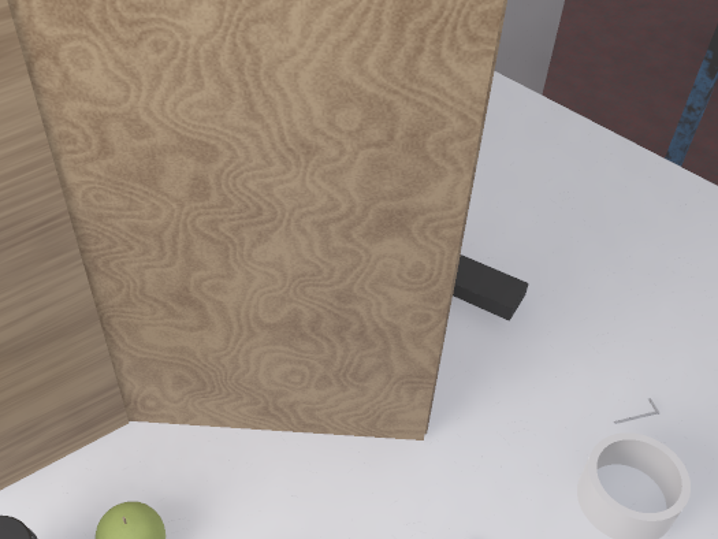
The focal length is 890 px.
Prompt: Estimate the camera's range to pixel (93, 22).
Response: 22.0 inches

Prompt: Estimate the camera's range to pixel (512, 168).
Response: 47.6 inches

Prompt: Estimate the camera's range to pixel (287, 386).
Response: 34.0 inches

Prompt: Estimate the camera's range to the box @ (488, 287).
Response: 40.9 inches

